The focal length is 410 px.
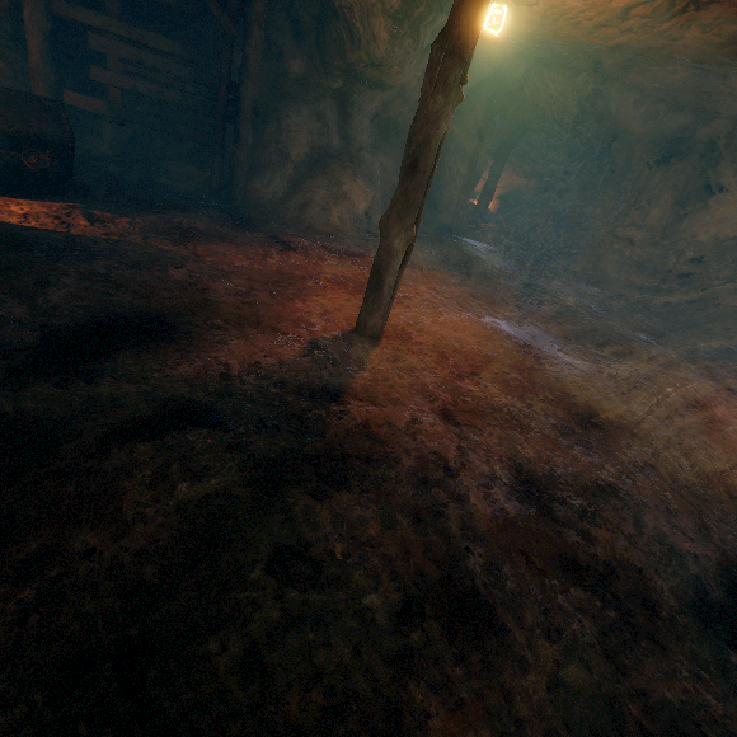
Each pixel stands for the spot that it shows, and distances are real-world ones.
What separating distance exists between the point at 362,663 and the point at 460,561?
36.3 inches

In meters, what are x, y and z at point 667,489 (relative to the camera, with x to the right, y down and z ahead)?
(3.10, 1.26, 4.11)

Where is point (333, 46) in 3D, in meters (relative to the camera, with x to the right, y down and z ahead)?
(-0.75, -7.00, 8.95)

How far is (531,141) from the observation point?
20323 mm

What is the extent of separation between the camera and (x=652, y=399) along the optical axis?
5.87 meters

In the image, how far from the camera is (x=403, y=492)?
2.96m

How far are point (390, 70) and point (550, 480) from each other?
30.4 ft

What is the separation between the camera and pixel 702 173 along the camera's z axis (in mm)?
11490

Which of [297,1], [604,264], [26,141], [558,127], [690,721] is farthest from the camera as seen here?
[558,127]

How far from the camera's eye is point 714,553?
3459 millimetres

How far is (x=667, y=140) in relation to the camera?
463 inches

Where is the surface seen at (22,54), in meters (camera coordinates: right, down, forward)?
(-6.58, -5.98, 8.00)

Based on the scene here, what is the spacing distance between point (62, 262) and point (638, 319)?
1211cm

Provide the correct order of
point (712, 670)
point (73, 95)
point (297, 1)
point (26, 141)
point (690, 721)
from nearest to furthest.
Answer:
point (690, 721)
point (712, 670)
point (26, 141)
point (73, 95)
point (297, 1)

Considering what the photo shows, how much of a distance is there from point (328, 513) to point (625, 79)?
45.0 feet

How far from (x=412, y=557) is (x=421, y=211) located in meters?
3.81

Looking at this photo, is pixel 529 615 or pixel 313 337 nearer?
pixel 529 615

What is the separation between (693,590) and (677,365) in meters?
6.87

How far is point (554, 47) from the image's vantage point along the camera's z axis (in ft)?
26.4

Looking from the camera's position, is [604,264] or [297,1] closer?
[297,1]

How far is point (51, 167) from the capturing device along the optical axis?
5.83m

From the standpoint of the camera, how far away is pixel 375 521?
2.65 meters

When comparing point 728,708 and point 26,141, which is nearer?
point 728,708
